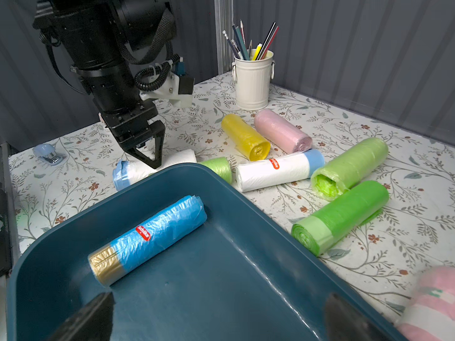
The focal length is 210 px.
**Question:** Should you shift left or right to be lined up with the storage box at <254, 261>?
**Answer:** right

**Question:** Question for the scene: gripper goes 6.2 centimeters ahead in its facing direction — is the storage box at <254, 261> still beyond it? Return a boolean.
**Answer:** true

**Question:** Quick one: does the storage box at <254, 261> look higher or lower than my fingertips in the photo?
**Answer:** higher

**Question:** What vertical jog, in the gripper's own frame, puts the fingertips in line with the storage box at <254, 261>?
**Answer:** 11.8 centimeters down

